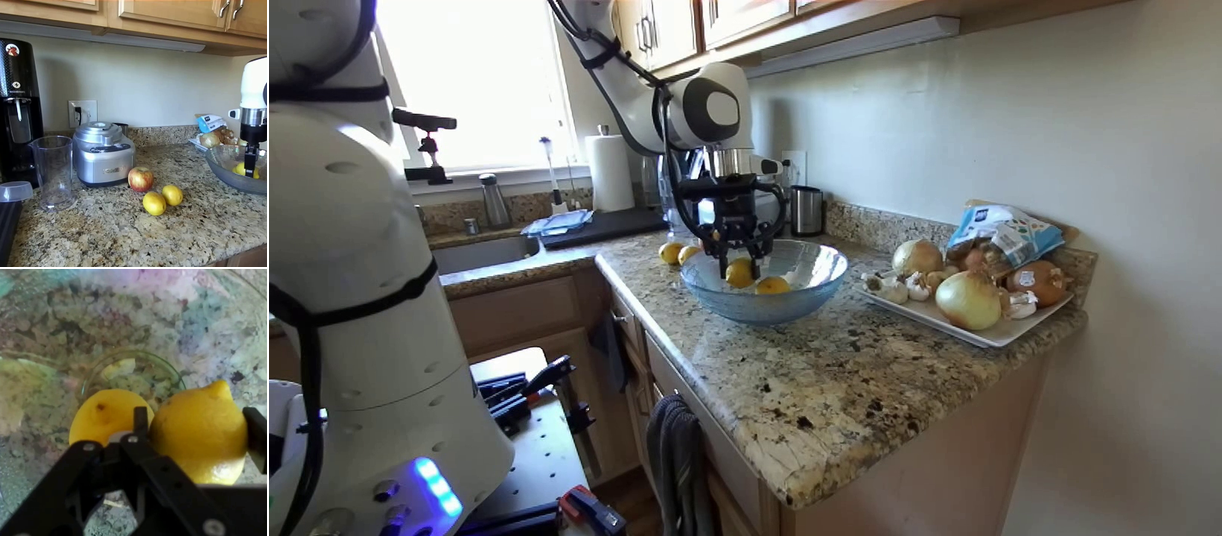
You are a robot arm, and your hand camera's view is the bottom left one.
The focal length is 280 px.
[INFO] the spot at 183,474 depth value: 9.2 centimetres
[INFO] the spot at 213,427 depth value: 14.4 centimetres
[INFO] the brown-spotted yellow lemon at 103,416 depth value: 17.4 centimetres
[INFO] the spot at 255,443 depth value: 14.6 centimetres
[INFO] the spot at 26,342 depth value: 23.2 centimetres
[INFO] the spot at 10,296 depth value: 22.3 centimetres
